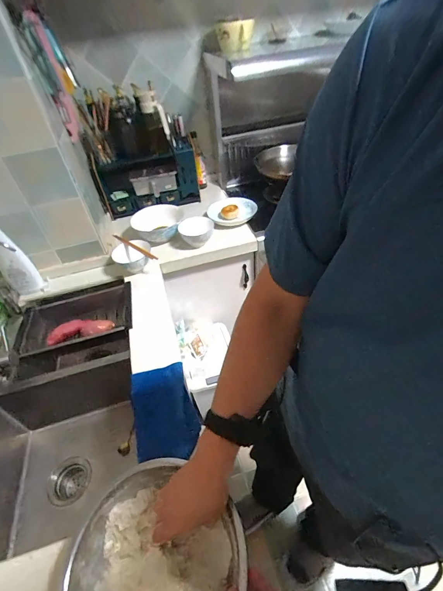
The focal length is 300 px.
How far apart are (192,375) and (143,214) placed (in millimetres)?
631

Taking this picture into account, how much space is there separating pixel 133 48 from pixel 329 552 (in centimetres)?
201.9

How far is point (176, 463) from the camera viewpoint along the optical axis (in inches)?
19.54

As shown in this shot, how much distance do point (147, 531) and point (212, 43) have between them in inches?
62.20

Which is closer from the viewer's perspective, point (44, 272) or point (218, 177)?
point (44, 272)

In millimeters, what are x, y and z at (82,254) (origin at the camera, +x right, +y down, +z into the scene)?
(-487, -143, 1042)

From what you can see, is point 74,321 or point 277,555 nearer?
point 74,321

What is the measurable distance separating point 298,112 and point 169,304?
3.415 feet

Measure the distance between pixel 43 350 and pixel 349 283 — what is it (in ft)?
2.788

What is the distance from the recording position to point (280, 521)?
3.634ft

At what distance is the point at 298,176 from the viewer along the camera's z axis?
29.4 cm

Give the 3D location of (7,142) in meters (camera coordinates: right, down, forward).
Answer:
(-0.609, -0.435, 0.847)

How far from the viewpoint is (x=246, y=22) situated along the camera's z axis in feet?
3.322

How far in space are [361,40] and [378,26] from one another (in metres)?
0.011

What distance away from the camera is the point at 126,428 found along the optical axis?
0.839 m

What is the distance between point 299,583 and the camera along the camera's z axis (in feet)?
3.253

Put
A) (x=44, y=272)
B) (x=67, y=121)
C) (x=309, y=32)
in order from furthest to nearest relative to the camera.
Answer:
1. (x=309, y=32)
2. (x=44, y=272)
3. (x=67, y=121)

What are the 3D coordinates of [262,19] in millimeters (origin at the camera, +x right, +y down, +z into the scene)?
(147, -980, 1060)

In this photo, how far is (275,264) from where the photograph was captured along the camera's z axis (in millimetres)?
377

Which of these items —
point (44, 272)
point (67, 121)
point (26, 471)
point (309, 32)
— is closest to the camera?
point (26, 471)

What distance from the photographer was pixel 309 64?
39.44 inches

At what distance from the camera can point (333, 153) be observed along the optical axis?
0.245 meters

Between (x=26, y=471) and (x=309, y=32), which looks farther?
(x=309, y=32)
